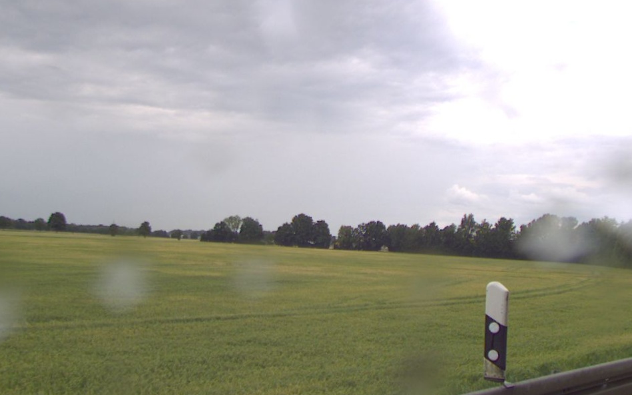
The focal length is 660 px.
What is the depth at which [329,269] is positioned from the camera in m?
70.3

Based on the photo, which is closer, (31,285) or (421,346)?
(421,346)

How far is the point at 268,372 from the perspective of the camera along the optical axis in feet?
45.1

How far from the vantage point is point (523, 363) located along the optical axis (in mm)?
15184

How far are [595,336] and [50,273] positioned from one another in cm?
3335

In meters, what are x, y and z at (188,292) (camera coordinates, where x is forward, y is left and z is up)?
(34.36, 6.76, -4.81)

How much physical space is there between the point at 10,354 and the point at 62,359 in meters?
1.16

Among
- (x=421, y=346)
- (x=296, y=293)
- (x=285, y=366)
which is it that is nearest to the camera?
(x=285, y=366)

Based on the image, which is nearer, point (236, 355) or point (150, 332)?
point (236, 355)

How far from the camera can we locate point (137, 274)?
4645 cm

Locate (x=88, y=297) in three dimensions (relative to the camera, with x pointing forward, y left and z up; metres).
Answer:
(29.17, 10.26, -4.34)

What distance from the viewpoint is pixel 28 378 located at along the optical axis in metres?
11.8

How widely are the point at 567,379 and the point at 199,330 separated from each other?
1063 cm

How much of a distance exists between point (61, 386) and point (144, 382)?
4.85 feet

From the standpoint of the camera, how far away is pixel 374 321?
990 inches

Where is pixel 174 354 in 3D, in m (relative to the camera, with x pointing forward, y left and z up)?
(15.25, 3.33, -3.56)

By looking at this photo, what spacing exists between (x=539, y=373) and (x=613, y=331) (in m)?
12.8

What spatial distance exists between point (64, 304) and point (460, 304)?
20.0 meters

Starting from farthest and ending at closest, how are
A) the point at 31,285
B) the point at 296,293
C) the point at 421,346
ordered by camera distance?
the point at 296,293 > the point at 31,285 > the point at 421,346

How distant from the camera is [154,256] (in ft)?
250

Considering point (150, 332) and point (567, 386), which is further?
point (150, 332)

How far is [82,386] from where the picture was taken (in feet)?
39.6

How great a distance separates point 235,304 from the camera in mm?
29496
